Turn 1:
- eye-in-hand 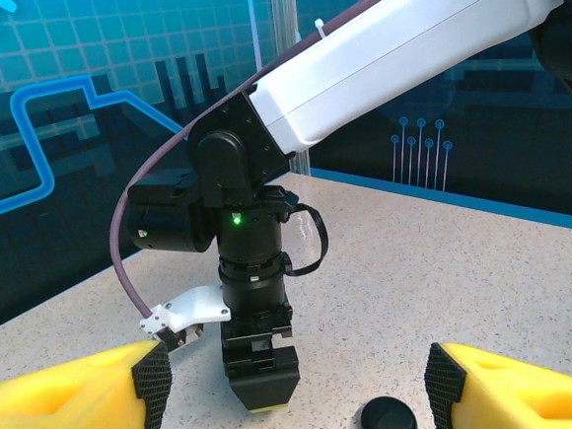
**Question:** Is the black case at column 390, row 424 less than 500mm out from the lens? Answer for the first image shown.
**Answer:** yep

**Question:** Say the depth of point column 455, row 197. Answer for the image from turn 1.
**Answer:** ~737mm

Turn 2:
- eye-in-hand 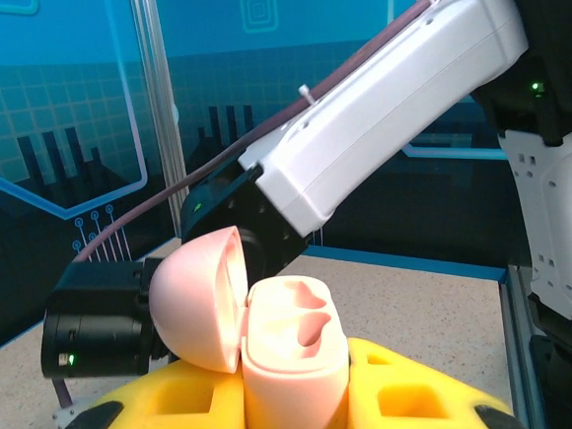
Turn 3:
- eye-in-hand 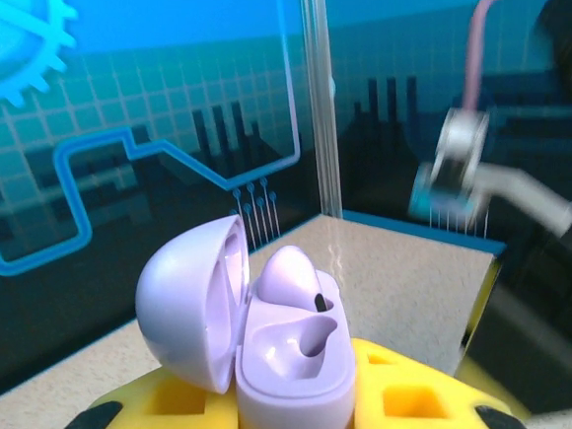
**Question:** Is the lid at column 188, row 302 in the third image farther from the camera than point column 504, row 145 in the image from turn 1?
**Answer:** nope

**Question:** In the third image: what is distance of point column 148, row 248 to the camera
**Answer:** ~652mm

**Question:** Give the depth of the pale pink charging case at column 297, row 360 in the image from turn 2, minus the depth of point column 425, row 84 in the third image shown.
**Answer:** -641mm

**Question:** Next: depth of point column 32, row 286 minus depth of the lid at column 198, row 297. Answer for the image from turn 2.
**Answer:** ~591mm

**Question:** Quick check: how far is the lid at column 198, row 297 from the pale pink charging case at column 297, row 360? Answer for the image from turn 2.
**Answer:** ~20mm

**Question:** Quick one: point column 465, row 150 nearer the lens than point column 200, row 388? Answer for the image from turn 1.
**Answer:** nope

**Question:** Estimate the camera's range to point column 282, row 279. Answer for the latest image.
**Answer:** ~79mm

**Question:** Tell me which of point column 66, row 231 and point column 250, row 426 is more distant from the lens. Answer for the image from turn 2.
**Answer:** point column 66, row 231

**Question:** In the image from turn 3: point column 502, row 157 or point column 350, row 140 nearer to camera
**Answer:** point column 502, row 157

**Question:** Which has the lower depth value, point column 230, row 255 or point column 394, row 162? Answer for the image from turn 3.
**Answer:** point column 230, row 255

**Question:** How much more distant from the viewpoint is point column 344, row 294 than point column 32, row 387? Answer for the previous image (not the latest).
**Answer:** ~145mm

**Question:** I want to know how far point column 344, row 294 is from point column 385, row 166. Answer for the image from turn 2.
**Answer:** ~257mm

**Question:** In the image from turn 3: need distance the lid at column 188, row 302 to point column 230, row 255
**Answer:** ~27mm

